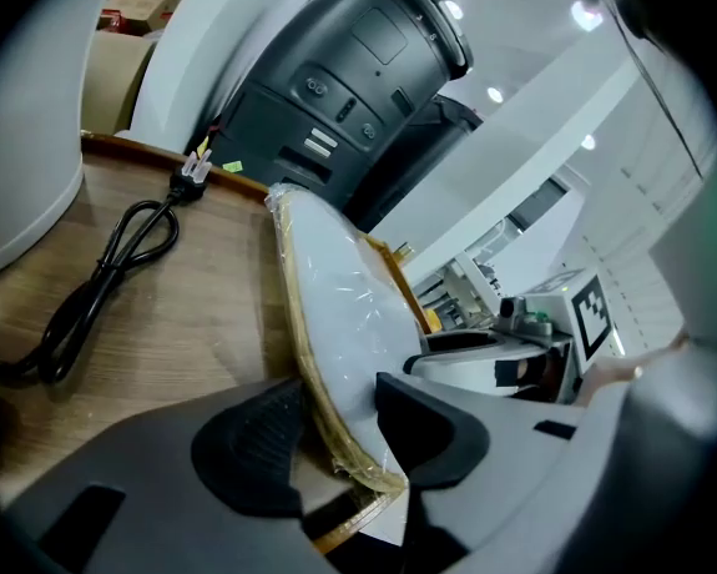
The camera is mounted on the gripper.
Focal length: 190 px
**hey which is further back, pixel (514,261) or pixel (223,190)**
pixel (514,261)

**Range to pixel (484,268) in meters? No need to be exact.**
about 3.30 m

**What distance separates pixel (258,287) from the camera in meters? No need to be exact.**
about 0.13 m

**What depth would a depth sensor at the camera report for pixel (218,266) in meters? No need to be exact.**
about 0.11 m

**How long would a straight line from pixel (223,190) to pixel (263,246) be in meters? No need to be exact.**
about 0.08 m

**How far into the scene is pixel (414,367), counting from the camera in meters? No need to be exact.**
about 0.11 m

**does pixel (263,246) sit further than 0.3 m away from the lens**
no

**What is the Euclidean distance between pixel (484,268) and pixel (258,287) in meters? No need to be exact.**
about 4.06 m

